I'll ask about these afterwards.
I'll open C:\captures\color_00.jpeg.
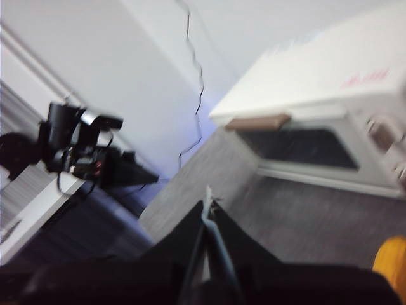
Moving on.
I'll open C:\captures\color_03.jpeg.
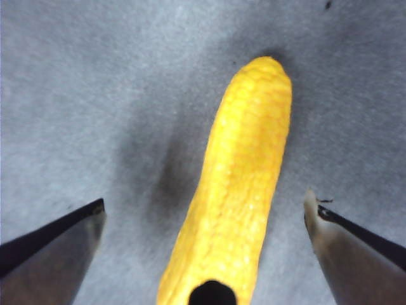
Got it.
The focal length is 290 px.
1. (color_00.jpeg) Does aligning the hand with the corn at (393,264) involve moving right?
Yes.
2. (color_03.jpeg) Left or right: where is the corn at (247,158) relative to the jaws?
Right, that's it.
